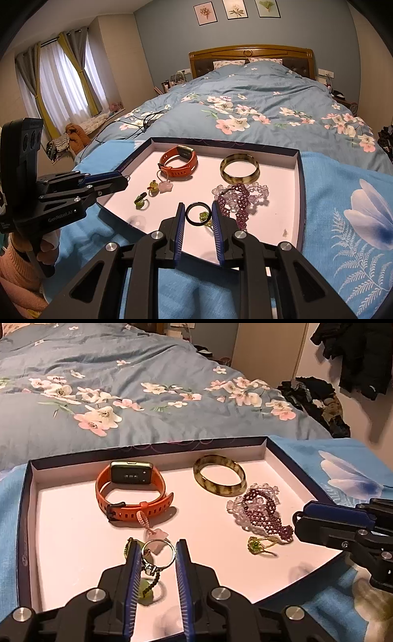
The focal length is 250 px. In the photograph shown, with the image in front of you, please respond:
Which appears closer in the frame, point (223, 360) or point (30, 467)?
point (30, 467)

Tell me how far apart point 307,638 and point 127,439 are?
47.2 centimetres

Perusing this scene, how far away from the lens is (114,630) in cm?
6.4

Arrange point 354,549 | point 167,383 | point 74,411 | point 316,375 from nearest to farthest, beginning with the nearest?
point 354,549, point 74,411, point 167,383, point 316,375

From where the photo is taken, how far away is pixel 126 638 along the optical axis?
6.4cm

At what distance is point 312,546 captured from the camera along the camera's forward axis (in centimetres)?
23.0

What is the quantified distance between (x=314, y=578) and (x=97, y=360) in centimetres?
106.5

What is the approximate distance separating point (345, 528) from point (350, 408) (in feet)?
5.738

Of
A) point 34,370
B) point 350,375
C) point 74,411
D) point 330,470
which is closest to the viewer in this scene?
point 330,470

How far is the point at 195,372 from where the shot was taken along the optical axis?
95.9 centimetres

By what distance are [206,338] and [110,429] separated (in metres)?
2.234

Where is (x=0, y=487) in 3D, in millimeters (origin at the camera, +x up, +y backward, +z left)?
(-5, -188, 195)

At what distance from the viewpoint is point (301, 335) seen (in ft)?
5.356

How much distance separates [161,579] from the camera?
0.565ft

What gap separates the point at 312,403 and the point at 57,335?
5.610 ft

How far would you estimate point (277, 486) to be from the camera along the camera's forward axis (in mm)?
297

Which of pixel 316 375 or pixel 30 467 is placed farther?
pixel 316 375

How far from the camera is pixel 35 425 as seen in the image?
37.4 cm

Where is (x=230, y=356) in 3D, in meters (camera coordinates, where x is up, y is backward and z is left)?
(1.409, -2.485, -0.429)

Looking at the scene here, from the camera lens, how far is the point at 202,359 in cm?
103.3

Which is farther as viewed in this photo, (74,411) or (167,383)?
(167,383)

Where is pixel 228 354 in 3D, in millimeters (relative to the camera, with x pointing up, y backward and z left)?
(1416, -2461, -405)
